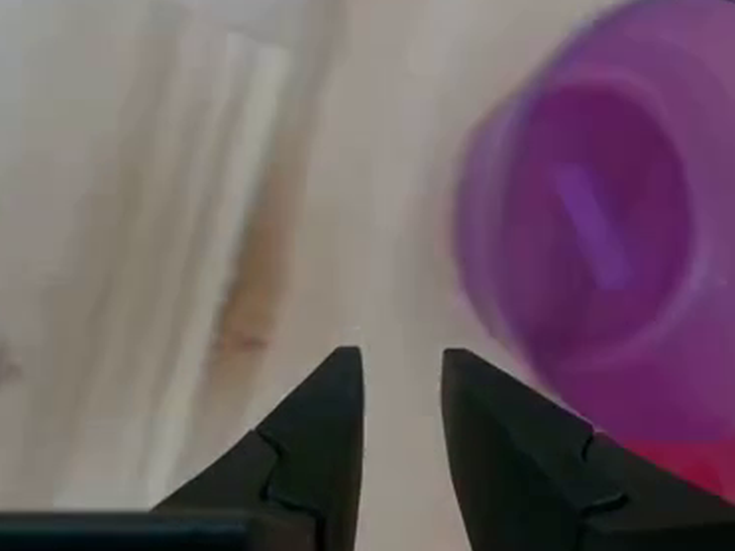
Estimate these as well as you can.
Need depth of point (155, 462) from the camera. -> 18.3cm
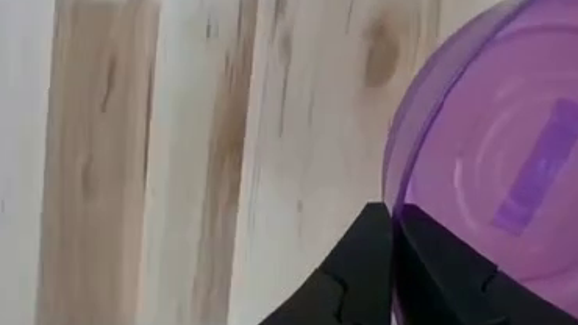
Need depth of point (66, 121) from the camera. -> 24.3cm
